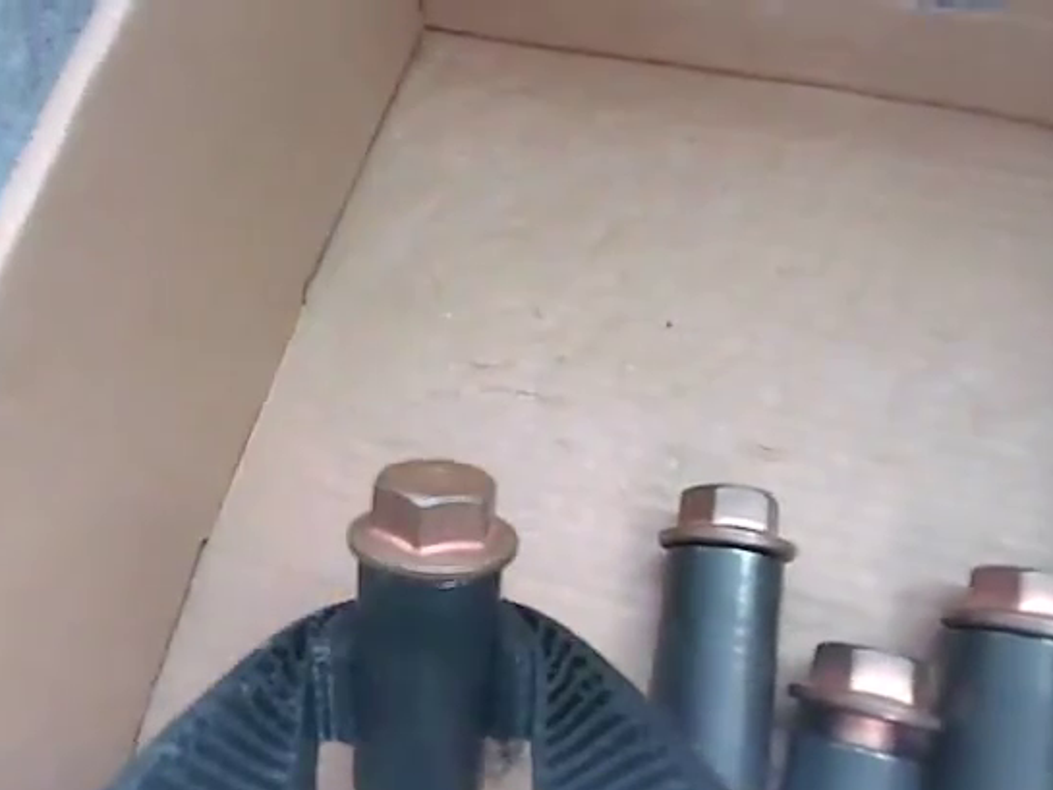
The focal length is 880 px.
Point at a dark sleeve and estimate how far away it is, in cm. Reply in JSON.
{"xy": [422, 717], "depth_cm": 11.0}
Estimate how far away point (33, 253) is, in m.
0.115
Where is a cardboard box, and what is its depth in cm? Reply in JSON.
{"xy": [132, 387], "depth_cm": 13.9}
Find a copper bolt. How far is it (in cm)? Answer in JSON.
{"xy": [433, 518], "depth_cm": 10.5}
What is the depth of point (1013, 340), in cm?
15.6
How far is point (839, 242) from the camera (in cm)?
16.7
